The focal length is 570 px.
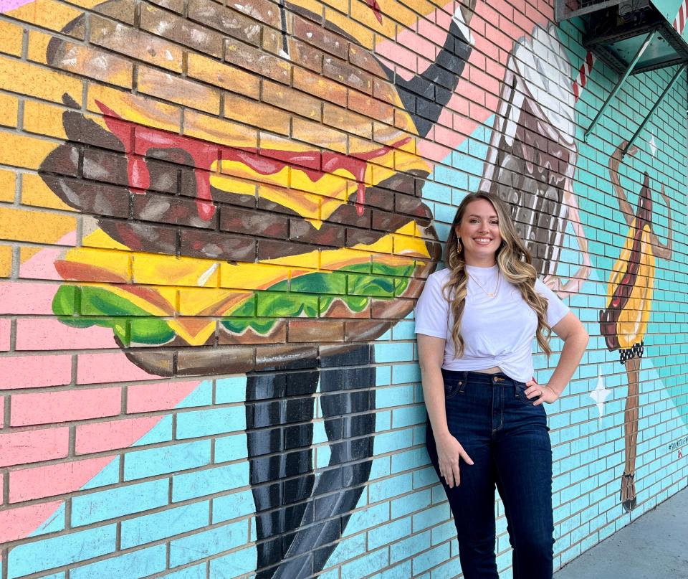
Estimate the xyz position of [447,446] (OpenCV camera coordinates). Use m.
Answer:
(0.45, 0.68, 2.49)

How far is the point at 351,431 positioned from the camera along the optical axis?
2348mm

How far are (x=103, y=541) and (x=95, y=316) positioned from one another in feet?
2.08

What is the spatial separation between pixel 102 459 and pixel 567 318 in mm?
2269

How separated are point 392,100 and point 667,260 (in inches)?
156

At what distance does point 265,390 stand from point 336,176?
2.90 feet

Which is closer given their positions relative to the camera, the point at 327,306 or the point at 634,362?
the point at 327,306

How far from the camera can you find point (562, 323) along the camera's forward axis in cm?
293

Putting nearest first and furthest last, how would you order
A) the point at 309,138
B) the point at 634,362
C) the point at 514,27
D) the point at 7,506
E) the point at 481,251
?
the point at 7,506 < the point at 309,138 < the point at 481,251 < the point at 514,27 < the point at 634,362

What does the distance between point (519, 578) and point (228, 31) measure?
8.09ft

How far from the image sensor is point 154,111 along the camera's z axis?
1731 millimetres

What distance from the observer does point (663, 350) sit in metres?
5.15

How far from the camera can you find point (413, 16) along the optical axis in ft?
8.76

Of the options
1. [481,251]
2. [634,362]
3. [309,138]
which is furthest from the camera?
[634,362]

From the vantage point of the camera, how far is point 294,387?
6.97ft

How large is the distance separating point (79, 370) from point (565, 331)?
2.31 metres

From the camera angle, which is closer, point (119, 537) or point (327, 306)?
point (119, 537)

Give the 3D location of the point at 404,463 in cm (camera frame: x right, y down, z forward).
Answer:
(28, 79, 263)

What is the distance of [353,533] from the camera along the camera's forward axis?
2354 millimetres

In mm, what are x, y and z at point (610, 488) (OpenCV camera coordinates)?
(1993, 1482, 4289)

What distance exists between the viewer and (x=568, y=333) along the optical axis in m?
2.94

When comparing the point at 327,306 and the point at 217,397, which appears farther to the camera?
the point at 327,306

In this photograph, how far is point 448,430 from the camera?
254 centimetres
